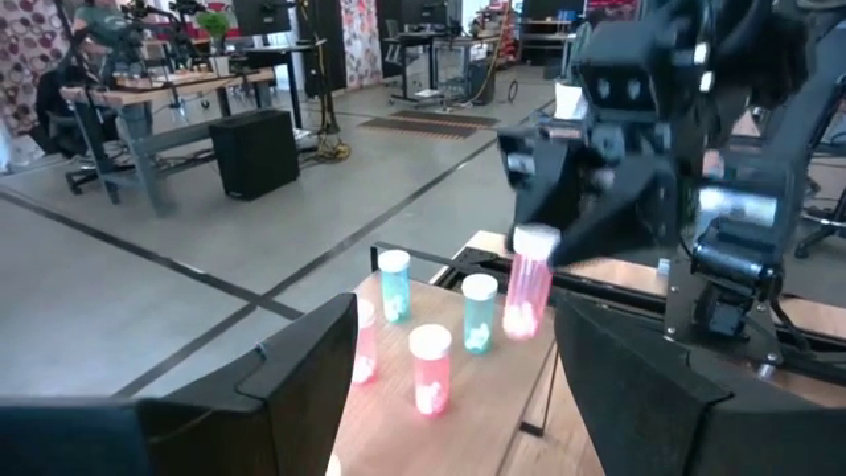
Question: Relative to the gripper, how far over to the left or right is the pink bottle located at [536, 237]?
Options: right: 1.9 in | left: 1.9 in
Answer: right: 1.9 in

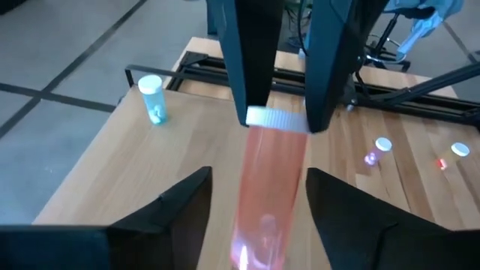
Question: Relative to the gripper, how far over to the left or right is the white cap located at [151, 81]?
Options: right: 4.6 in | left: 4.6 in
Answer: left: 4.6 in

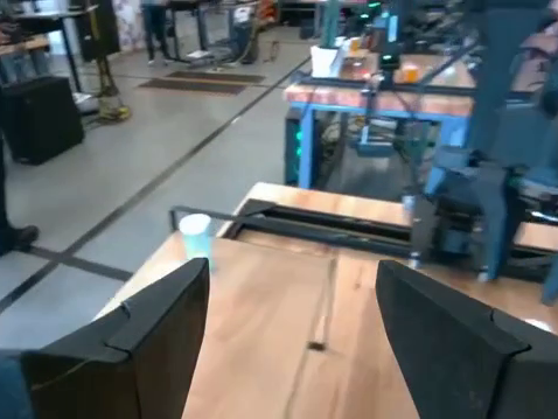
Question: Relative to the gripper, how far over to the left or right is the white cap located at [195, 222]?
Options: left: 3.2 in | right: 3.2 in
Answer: left: 3.2 in

